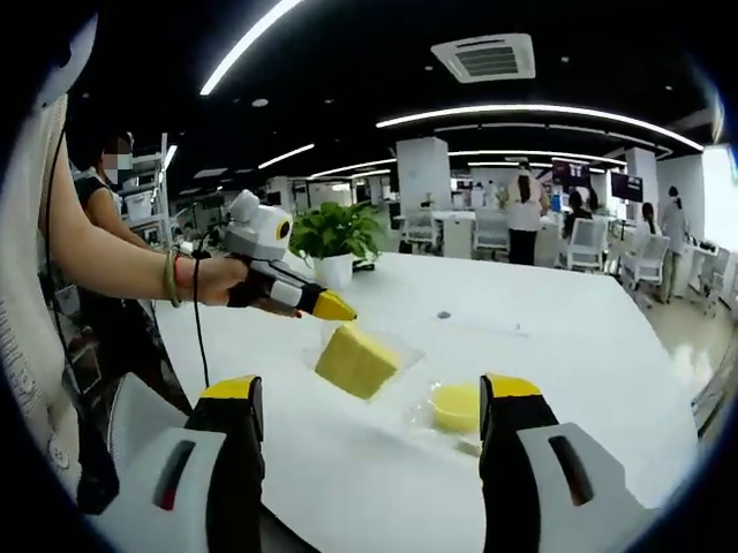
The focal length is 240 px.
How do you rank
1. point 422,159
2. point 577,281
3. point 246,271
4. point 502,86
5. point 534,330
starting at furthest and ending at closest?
point 422,159
point 502,86
point 577,281
point 534,330
point 246,271

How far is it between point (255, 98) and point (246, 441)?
13.517ft

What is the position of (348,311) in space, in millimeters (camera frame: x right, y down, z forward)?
(-25, 44, 273)

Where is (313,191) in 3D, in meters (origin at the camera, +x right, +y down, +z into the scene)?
(-1.399, -1.972, 5.589)

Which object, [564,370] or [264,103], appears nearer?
[564,370]

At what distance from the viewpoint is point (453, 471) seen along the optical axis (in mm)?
224

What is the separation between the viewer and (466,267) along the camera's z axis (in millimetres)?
1020

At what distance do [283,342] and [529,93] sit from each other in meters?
4.583

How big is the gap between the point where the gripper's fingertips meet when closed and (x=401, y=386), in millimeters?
323

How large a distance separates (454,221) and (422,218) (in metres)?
0.567

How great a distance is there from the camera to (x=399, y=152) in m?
4.959

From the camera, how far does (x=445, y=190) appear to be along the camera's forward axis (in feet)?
15.995

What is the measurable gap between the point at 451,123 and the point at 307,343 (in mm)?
5541

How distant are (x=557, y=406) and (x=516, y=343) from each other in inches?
8.13

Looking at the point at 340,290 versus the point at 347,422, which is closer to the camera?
the point at 347,422

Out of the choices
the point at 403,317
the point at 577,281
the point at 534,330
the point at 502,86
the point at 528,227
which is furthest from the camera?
the point at 502,86

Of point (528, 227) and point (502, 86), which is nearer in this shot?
point (528, 227)

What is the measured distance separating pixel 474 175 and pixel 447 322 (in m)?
5.781

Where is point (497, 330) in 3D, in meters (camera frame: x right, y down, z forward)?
(0.316, 0.143, 0.536)

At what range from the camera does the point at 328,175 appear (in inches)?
216.13

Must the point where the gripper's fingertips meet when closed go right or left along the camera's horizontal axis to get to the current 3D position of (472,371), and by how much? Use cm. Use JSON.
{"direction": "right", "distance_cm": 18.6}

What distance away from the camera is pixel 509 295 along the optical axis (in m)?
0.711

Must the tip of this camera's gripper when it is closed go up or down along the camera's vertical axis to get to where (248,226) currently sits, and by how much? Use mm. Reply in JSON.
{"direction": "up", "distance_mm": 109}

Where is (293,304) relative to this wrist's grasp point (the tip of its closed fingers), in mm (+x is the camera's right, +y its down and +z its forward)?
(-96, -20, 130)

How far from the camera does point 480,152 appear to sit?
5.031 metres

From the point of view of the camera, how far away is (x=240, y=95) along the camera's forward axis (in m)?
2.447

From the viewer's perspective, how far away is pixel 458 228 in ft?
10.160
